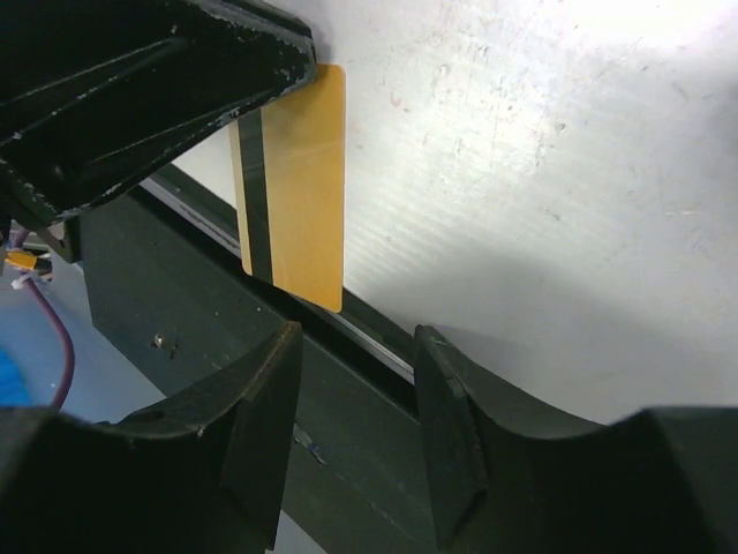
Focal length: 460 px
1. What's the camera depth reading for the point at column 563, row 119? Say it as you would aloud.
four inches
2. Guess how far the point at column 713, row 263 is from the lens. Say it as you would aloud.
four inches
3. How far from the card at column 302, row 186 is the point at column 563, row 119? Say it as you would aloud.
three inches
4. How far from the camera would you say the card at column 302, row 186 is? Say it as you would aloud.
six inches
5. Tell me how far it is between the point at column 278, row 499 and the point at column 713, row 263. Say it as you would aloud.
four inches
6. the depth at the point at column 706, row 155? Say it as you would aloud.
four inches
7. Depth of the point at column 180, row 39 from the viewer? Say it as you would aloud.
four inches
